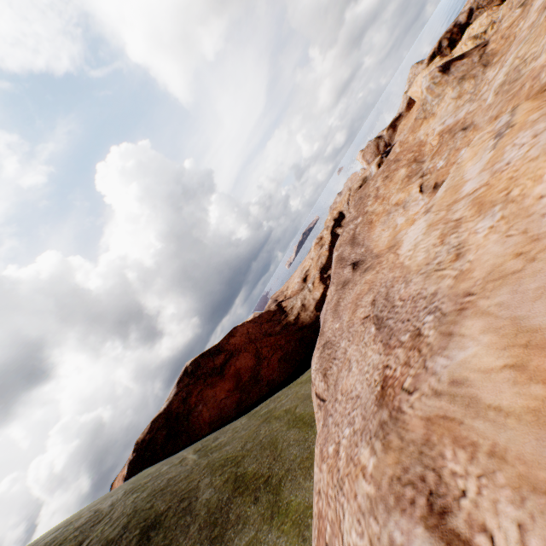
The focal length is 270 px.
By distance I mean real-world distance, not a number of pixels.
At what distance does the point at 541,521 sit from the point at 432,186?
15820 mm

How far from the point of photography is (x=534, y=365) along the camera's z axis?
3988 millimetres

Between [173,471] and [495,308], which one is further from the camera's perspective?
[173,471]

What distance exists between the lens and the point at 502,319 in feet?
16.2

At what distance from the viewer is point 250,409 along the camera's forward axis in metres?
21.3

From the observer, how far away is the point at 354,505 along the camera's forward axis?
16.2 feet

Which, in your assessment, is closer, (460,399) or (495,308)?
(460,399)

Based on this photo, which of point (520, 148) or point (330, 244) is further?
point (330, 244)

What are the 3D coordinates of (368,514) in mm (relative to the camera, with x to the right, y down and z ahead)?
(1554, 3952, 4461)

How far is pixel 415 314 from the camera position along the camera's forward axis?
7.43 m

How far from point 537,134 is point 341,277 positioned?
12.1 metres

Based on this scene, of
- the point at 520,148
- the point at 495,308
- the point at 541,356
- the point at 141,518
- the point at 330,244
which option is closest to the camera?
the point at 541,356

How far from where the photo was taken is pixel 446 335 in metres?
5.77

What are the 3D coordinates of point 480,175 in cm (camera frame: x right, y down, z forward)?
(670, -315, 880)

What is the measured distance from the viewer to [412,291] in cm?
840

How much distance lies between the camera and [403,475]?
4.24m

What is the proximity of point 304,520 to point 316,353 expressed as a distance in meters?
6.83

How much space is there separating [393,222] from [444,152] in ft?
16.9

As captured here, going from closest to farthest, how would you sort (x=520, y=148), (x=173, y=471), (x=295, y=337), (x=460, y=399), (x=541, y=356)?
(x=541, y=356) → (x=460, y=399) → (x=520, y=148) → (x=173, y=471) → (x=295, y=337)

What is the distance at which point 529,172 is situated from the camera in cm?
682

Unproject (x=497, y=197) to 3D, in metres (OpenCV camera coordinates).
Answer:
(6.09, -2.05, 7.40)

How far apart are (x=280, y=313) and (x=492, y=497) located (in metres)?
34.6

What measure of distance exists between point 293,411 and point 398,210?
13591mm
